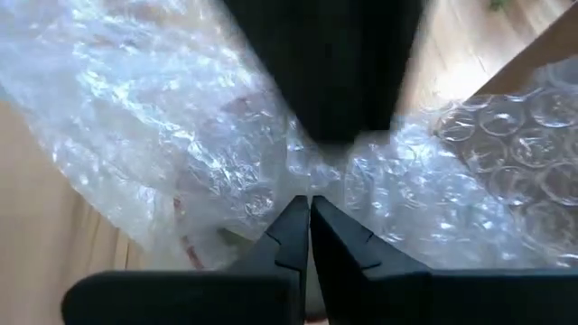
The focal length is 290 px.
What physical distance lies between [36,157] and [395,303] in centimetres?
18.0

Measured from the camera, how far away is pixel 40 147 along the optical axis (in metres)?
0.149

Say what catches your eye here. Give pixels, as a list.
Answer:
- reddish tint (194, 257)

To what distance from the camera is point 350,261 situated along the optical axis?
0.062 meters

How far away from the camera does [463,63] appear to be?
22.2 cm

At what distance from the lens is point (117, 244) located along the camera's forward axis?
13.9 cm

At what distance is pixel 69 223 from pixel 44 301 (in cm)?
3.4

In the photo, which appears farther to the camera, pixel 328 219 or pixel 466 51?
pixel 466 51

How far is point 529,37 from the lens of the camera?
0.813ft

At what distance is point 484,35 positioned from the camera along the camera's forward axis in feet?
0.782

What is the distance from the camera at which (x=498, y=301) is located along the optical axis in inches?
1.36

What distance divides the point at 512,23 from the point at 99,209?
1.110 feet

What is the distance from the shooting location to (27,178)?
0.144 m

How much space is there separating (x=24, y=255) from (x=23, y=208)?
2.2 cm

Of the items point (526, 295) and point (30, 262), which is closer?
point (526, 295)

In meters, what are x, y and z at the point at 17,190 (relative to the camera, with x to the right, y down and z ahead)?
(-0.133, 0.013, 0.141)

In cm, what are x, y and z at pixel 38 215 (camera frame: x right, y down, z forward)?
(-12.0, 2.5, 13.9)

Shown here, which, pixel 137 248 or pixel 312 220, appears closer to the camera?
pixel 312 220
